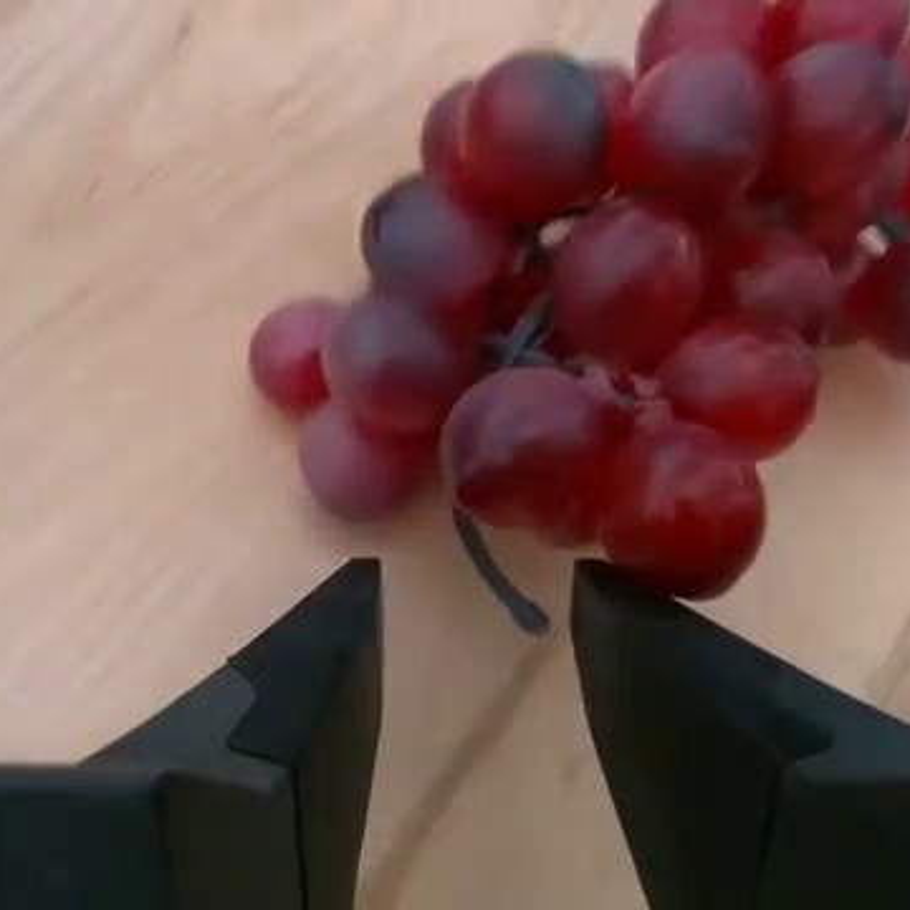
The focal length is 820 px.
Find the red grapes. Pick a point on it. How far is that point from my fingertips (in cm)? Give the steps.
Where the fingertips would meet: at (474, 605), depth ≈ 11.0 cm
Red grapes: at (671, 254), depth ≈ 9.6 cm
Ahead = object depth - fingertip depth = 9.6 - 11.0 = -1.4 cm
Right of the fingertips ≈ 2.2 cm
Down from the fingertips ≈ -4.3 cm
Straight-line distance = √(ahead² + right² + down²) = √((-1.4)² + 2.2² + (-4.3)²) = 5.0 cm
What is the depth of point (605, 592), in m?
0.095
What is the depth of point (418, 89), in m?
0.152
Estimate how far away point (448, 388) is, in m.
0.105
